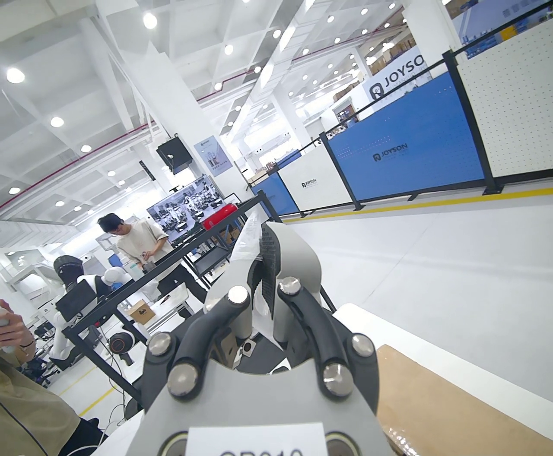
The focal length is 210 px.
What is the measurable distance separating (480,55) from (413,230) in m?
1.342

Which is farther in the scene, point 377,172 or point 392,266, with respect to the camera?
point 377,172

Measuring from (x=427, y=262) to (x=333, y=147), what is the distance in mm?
1647

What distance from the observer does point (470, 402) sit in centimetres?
24.8

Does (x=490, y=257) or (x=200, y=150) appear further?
(x=200, y=150)

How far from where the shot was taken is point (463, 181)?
5.782 ft

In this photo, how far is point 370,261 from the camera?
176.9 centimetres

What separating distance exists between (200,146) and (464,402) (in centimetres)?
408.5

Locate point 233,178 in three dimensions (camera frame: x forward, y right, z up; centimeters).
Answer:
(379.0, -68.7, 89.7)

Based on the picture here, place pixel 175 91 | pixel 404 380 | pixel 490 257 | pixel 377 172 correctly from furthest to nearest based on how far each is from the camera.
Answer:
1. pixel 175 91
2. pixel 377 172
3. pixel 490 257
4. pixel 404 380

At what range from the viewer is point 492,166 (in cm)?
154.7

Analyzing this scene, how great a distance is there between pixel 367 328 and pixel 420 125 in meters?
1.946

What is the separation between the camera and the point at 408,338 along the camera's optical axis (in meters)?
0.526

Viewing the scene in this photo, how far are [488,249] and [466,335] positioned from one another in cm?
65.1

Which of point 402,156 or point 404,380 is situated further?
point 402,156

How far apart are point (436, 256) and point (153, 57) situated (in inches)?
194.85

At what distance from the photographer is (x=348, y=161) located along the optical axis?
245.7 centimetres

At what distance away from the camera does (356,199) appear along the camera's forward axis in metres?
2.677

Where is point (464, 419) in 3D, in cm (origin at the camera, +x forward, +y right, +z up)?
(23.8, 24.7, -24.0)

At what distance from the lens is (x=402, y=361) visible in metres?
0.351

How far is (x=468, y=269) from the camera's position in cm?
120.6

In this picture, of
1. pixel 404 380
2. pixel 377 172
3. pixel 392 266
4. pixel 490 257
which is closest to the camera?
pixel 404 380

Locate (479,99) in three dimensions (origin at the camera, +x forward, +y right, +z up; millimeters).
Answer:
(1363, 1526, 948)
